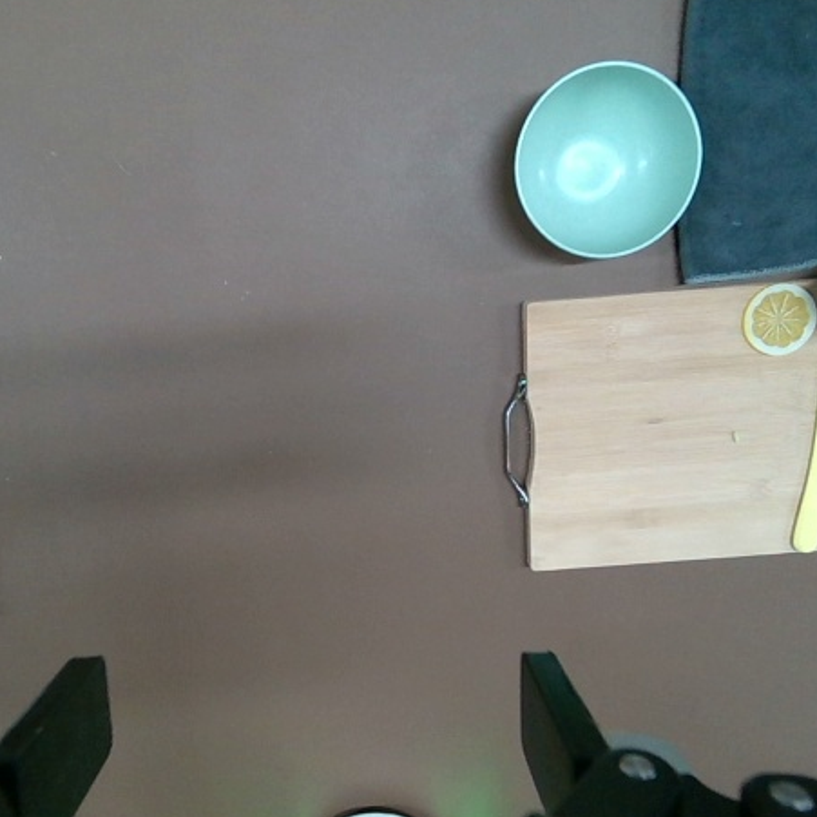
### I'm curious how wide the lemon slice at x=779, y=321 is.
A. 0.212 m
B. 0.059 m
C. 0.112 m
B.

